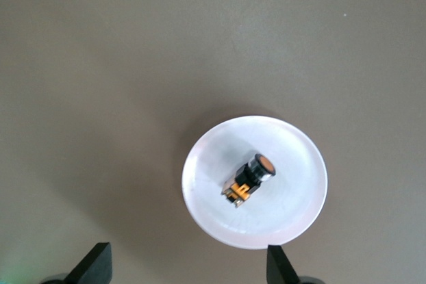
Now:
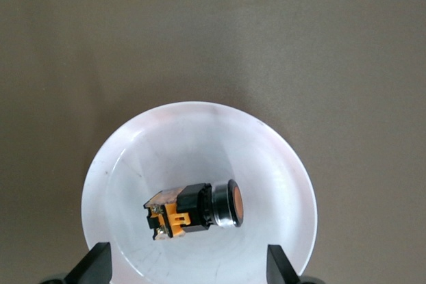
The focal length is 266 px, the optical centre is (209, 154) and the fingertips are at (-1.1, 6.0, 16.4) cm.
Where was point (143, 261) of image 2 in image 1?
[240, 224]
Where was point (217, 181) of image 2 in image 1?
[250, 159]
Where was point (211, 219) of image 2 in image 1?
[258, 179]
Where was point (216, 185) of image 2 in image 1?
[250, 161]
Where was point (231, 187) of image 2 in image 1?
[257, 158]
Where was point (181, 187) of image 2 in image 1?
[234, 174]
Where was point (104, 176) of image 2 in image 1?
[192, 192]
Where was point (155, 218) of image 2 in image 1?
[230, 197]
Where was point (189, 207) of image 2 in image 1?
[243, 180]
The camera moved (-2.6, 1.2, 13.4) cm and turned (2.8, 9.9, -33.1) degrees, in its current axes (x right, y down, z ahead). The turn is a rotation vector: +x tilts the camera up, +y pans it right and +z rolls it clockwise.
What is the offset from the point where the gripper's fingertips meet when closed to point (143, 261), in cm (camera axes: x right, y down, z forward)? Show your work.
Match in image 1: (240, 224)
Lens distortion: small
Corrected for the turn = (240, 224) rotated by (-2.8, -9.9, 33.1) degrees = (149, 231)
Disparity in y = 231 - 261 = -30 px
Pixels from centre = 231 - 154 = 77 px
Depth = (focal length × move down - pixels from centre × move ahead) / disparity = (266 × 1.2 - 77 × 13.4) / (-30) = (319.2 - 1031.8) / (-30) = -712.6 / (-30) = 23.8 cm
Right of the camera ≈ -5.9 cm
Down from the camera ≈ 9.7 cm
From the fingertips = (right, down, depth) - fingertips = (-5.9, 9.7, 23.8) - (-1.1, 6.0, 16.4) = (-4.8, 3.7, 7.4) cm
Would closing now pinch that exact spot? no
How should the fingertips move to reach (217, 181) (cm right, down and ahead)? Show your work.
Match in image 1: (250, 159)
Lens distortion: small
Corrected for the turn = (250, 159) rotated by (-2.8, -9.9, 33.1) degrees = (193, 180)
Disparity in x = 193 - 217 = -24 px
Pixels from centre = 193 - 209 = -16 px
Depth = (focal length × move right - pixels from centre × move ahead) / disparity = (266 × (-2.6) - (-16) × 13.4) / (-24) = (-691.6 - (-214.4)) / (-24) = -477.2 / (-24) = 19.9 cm
Right of the camera = (x - centre x) × depth / focal length = (217 - 209) × 19.9 / 266 = 0.6 cm
Down from the camera = (y - centre y) × depth / focal length = (181 - 154) × 19.9 / 266 = 2.0 cm
From the fingertips = (right, down, depth) - fingertips = (0.6, 2.0, 19.9) - (-1.1, 6.0, 16.4) = (1.7, -4.0, 3.5) cm
Would closing now pinch that exact spot? no
